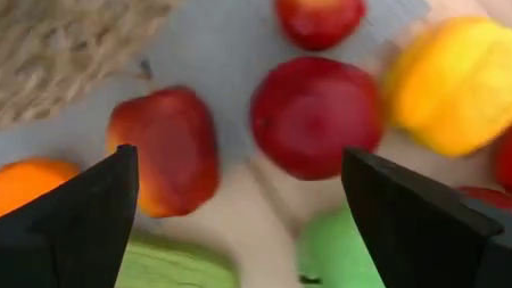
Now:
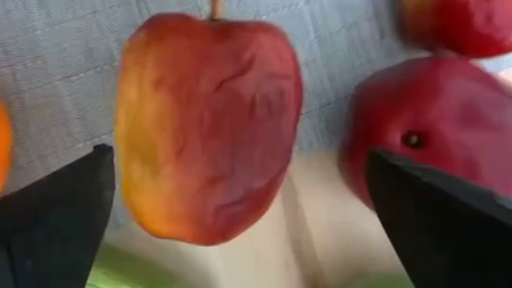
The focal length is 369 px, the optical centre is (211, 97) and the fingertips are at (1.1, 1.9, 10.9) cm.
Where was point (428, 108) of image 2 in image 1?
[270, 102]
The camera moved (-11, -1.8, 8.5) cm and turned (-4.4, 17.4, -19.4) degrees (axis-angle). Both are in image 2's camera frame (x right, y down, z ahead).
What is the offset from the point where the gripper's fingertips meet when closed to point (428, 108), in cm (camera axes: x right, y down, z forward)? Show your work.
Match in image 1: (270, 102)
Lens distortion: small
Corrected for the turn = (270, 102) rotated by (4.4, -17.4, 19.4) degrees = (159, 74)
Shift in x = 159 - 428 = -269 px
Pixels from centre = 159 - 211 = -52 px
Depth = (focal length × move right - pixels from centre × move ahead) / shift = (369 × (-11) - (-52) × 8.5) / (-269) = (-4059 - (-442)) / (-269) = -3617 / (-269) = 13.4 cm
Right of the camera = (x - centre x) × depth / focal length = (428 - 211) × 13.4 / 369 = 7.9 cm
Down from the camera = (y - centre y) × depth / focal length = (108 - 97) × 13.4 / 369 = 0.4 cm
Offset = (right, down, depth) - fingertips = (7.9, 0.4, 13.4) - (1.1, 1.9, 10.9) = (6.8, -1.5, 2.5) cm
Would the fingertips close on that exact spot? no
